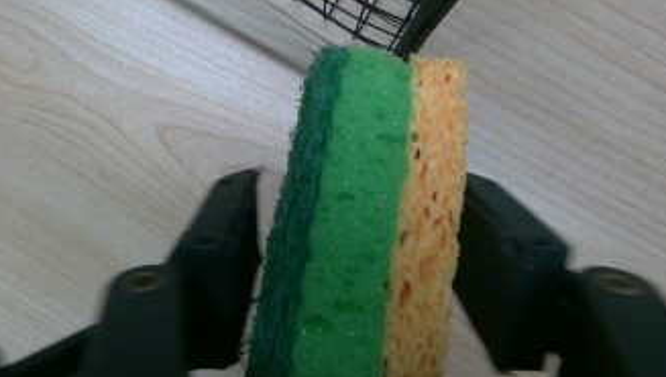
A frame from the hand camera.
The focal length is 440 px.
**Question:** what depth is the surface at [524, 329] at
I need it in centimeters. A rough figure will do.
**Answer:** 7 cm

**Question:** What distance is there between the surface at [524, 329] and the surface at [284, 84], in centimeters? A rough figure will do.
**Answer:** 12 cm

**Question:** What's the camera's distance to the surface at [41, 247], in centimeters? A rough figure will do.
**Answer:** 16 cm

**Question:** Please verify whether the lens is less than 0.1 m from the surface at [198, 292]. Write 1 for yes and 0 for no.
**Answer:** 1

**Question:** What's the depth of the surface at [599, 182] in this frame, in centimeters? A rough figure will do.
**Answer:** 17 cm

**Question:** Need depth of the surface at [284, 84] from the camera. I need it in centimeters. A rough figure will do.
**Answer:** 16 cm

